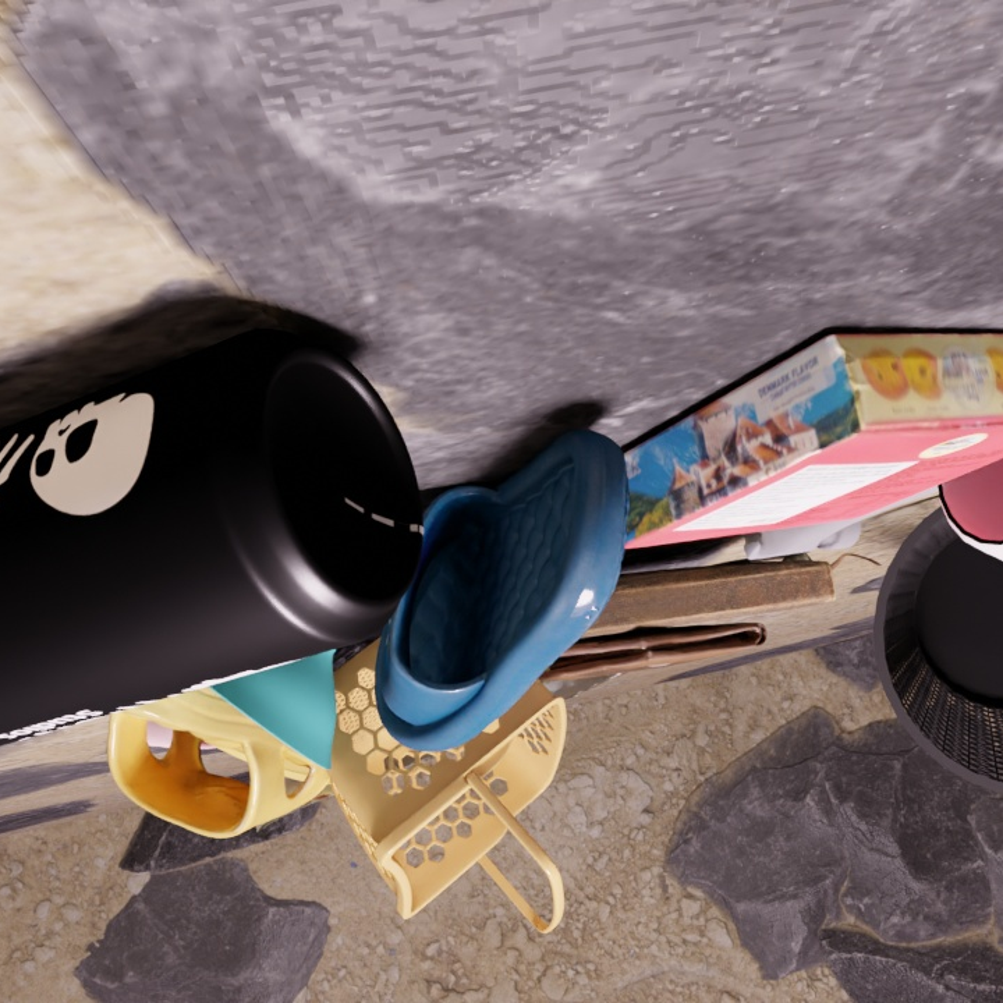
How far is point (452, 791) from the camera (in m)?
0.656
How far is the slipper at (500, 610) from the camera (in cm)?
51.5
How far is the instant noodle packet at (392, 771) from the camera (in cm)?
90.7
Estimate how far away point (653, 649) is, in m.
0.765
